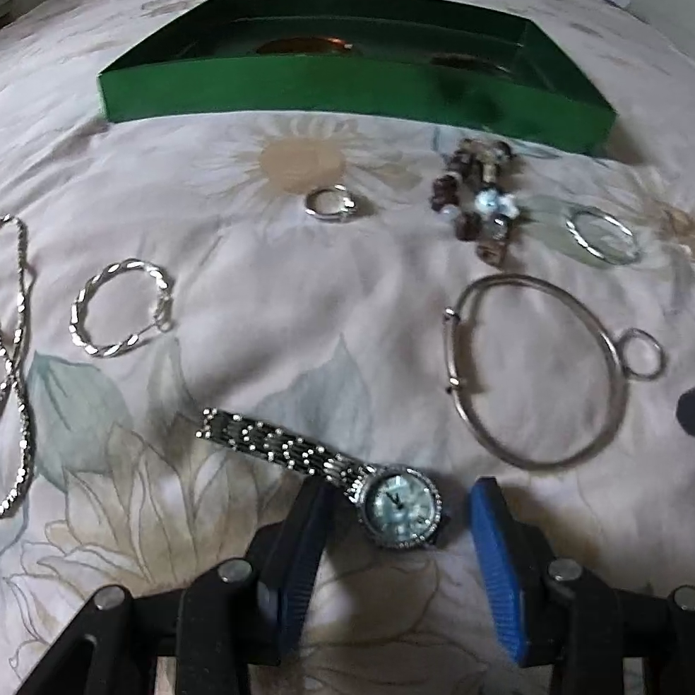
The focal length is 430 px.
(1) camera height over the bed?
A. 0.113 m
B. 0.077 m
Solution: A
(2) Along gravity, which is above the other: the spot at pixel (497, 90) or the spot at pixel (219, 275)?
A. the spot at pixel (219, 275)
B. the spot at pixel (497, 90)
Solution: B
